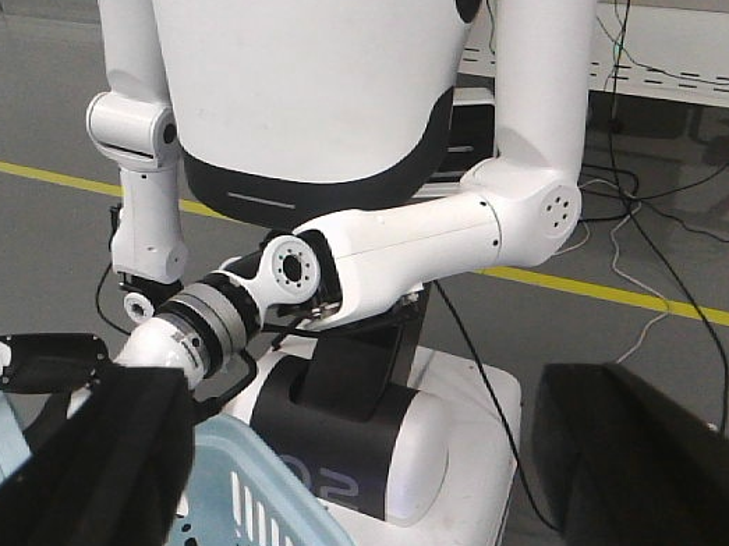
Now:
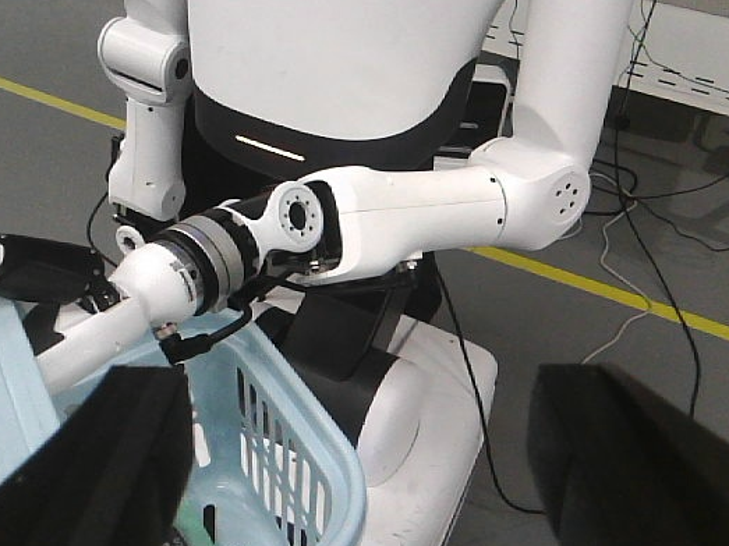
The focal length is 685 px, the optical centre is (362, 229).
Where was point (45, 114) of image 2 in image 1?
[47, 191]
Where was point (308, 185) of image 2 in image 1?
[300, 237]
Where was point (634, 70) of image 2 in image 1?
[619, 73]
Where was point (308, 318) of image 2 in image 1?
[323, 361]
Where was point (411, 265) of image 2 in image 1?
[414, 297]
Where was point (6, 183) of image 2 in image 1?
[15, 263]
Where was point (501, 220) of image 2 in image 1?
[496, 242]
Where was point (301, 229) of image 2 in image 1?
[297, 280]
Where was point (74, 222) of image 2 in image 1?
[83, 296]
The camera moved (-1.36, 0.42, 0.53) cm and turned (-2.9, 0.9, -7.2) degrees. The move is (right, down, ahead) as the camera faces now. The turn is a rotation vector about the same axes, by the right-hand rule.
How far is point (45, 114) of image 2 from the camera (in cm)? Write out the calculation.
In image 1: (47, 191)
Lens distortion: small
Corrected for the turn = (47, 191) rotated by (2.9, -0.9, 7.2) degrees = (42, 115)
Disparity in x = 42 − 45 = -3 px, too small to triangulate
Depth ≈ 228.4 cm
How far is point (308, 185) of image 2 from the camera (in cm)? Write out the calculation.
In image 1: (300, 237)
Lens distortion: small
Corrected for the turn = (300, 237) rotated by (2.9, -0.9, 7.2) degrees = (291, 194)
Disparity in x = 291 − 308 = -17 px
Pixels from centre = 291 − 362 = -71 px
Depth = (focal length × move right − pixels from centre × move ahead) / disparity = (685 × (-1.36) − (-71) × 0.53) / (-17) = (-931.6 − (-37.63)) / (-17) = -893.97 / (-17) = 52.6 cm
